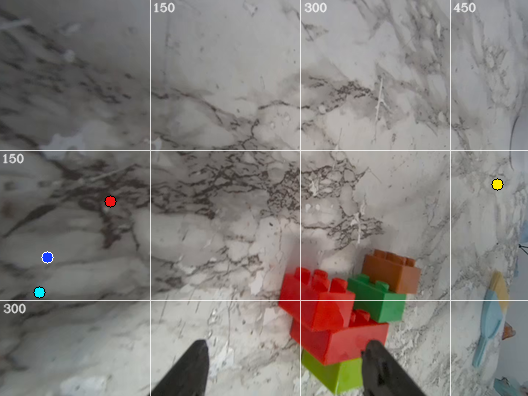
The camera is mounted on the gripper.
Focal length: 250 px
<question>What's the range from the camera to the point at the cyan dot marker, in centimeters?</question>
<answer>roughly 9.3 centimeters</answer>
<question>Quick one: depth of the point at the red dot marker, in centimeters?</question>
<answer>roughly 10.2 centimeters</answer>
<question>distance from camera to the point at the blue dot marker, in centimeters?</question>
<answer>roughly 9.3 centimeters</answer>
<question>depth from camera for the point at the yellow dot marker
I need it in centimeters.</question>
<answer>roughly 37.0 centimeters</answer>
